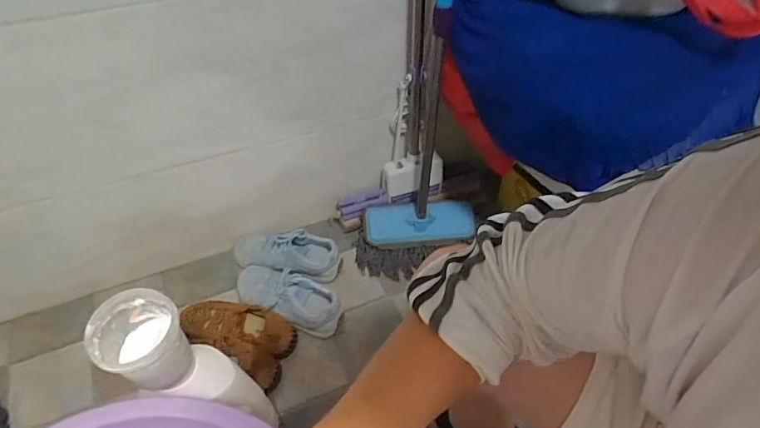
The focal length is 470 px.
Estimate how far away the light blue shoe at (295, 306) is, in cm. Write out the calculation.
Edge pixels: (239, 273), (339, 321)
True size across the view ≈ 22.6 cm
Size in pixels = √((339 − 239)² + (321 − 273)²) = 111 px
Distance = focal length × true size / size in pixels = 470 × 22.6 / 111 = 95.7 cm
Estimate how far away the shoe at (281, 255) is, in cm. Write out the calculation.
Edge pixels: (238, 241), (340, 261)
True size across the view ≈ 22.6 cm
Size in pixels = √((340 − 238)² + (261 − 241)²) = 104 px
Distance = focal length × true size / size in pixels = 470 × 22.6 / 104 = 102.1 cm
